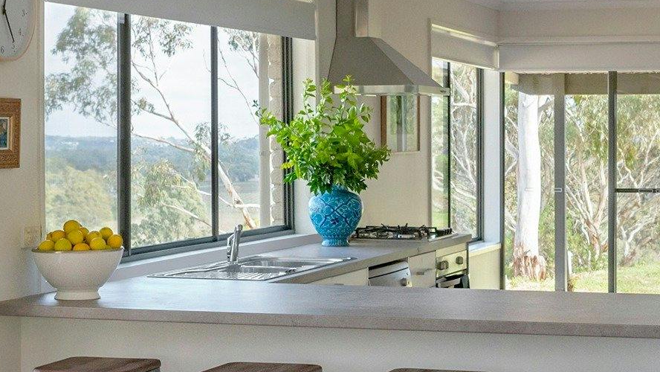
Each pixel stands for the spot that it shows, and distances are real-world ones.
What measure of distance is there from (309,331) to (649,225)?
6.30 m

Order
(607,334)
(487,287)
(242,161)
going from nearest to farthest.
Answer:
(607,334), (242,161), (487,287)

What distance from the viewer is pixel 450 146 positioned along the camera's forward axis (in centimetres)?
915

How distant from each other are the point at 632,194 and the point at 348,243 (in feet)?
13.5

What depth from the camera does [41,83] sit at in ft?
14.8

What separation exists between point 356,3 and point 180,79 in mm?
1373

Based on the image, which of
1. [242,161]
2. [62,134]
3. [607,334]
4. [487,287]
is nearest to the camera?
[607,334]

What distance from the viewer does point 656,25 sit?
9.82 metres

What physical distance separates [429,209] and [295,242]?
6.14ft

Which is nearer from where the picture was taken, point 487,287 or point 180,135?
point 180,135

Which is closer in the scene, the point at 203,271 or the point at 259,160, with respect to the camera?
the point at 203,271

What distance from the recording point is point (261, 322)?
4.02 meters

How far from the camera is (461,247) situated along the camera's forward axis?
23.8 ft

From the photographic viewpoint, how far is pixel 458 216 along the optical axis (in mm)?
9311

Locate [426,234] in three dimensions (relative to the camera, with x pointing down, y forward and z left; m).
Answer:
(0.25, 6.97, -0.49)

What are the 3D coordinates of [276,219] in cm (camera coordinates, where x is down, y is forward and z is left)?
(17, 672, 26)

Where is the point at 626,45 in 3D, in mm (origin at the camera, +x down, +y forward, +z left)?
(-1008, 9842, -2111)

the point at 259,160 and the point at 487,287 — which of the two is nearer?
the point at 259,160

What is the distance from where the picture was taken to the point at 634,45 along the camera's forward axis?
387 inches

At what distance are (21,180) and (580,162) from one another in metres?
6.39

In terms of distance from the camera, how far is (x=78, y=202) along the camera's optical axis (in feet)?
16.5

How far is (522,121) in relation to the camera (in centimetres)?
1013

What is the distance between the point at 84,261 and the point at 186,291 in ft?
1.49
